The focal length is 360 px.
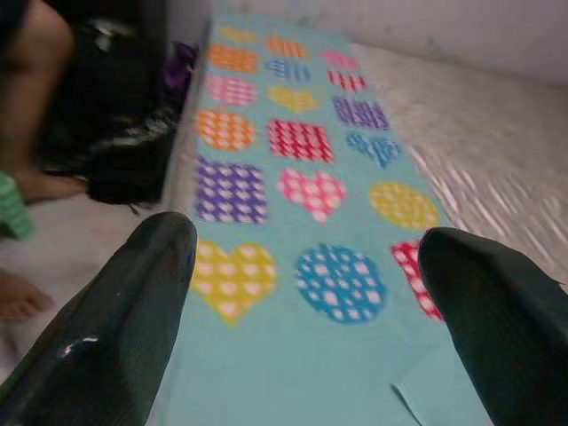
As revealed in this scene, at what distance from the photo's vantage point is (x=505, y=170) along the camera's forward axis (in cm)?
85.6

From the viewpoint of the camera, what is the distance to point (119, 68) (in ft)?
3.288

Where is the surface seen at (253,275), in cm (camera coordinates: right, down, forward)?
(-4.5, 8.3, 47.1)

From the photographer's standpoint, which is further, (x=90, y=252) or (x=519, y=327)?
(x=90, y=252)

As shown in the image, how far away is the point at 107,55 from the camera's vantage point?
3.158 ft

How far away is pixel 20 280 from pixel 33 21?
0.547 m

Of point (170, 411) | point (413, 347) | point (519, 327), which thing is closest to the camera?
point (519, 327)

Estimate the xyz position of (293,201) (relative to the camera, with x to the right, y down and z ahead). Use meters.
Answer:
(0.009, -0.018, 0.598)

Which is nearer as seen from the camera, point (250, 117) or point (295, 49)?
point (250, 117)

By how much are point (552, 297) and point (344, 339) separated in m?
0.392

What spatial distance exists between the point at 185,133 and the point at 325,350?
19.32 inches

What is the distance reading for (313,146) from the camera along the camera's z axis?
735 mm

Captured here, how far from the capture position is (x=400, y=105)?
1.005 meters

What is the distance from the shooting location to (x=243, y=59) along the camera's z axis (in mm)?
957

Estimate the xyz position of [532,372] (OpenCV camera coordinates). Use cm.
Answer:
(4.2, 2.7, 6.1)

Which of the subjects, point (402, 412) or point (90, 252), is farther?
point (90, 252)

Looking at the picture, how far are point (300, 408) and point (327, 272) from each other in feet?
0.614

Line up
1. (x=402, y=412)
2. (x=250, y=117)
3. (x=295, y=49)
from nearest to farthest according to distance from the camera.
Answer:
(x=402, y=412), (x=250, y=117), (x=295, y=49)

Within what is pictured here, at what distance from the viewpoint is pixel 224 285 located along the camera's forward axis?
449 mm

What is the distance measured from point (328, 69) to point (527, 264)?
1.083 metres

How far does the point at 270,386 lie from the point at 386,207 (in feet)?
1.257

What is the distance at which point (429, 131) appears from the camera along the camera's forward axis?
0.919 meters

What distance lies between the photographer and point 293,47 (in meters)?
1.116
